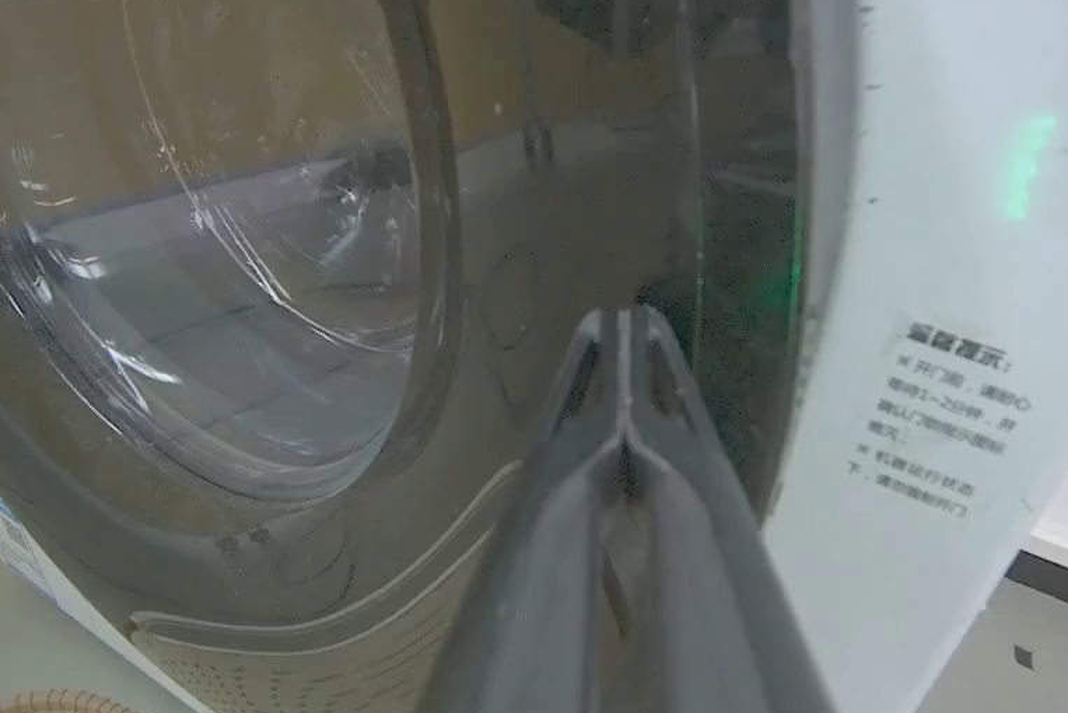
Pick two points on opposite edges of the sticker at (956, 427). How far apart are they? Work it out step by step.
Physical size ≈ 3.1 cm
Edges: (878, 392), (1005, 449)
Apparent size = √((1005 - 878)² + (449 - 392)²) = 139 px
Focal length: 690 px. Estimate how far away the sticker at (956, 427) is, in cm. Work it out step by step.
Distance from the camera = focal length × physical size / apparent size = 690 × 3.1 / 139 = 15.4 cm
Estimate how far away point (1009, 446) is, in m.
0.155
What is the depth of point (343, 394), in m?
0.285
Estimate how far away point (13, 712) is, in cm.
34.5
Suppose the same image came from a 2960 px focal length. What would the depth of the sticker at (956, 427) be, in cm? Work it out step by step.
Distance from the camera = focal length × physical size / apparent size = 2960 × 3.1 / 139 = 66.0 cm
